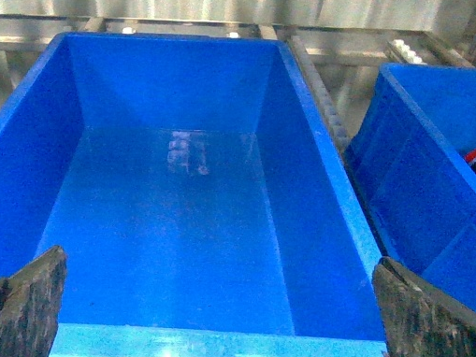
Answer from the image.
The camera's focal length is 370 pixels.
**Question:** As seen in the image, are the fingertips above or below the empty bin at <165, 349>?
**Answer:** above

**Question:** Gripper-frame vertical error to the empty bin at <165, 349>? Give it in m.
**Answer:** 0.11 down

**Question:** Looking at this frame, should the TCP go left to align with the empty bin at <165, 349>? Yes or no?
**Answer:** yes

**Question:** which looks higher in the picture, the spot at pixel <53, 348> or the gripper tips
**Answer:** the gripper tips

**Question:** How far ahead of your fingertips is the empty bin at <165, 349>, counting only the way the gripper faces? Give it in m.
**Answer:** 0.05

